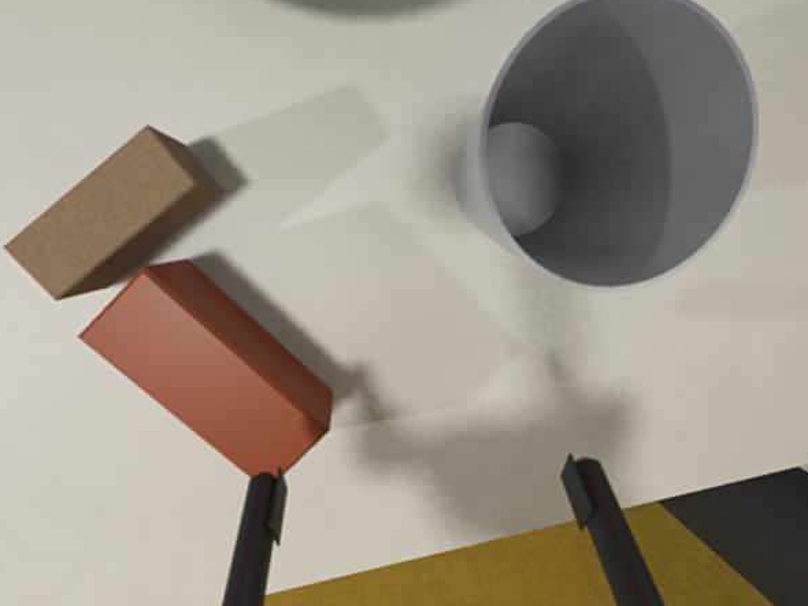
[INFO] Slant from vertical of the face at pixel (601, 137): 9 degrees
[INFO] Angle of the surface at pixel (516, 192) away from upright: 90 degrees
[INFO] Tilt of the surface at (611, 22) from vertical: 8 degrees
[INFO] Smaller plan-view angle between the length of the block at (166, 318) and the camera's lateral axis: 46 degrees
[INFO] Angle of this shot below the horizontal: 79 degrees
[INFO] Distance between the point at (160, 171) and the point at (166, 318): 44 mm
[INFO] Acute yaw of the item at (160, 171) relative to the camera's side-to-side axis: 38 degrees
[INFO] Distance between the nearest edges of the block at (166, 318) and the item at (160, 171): 10 mm
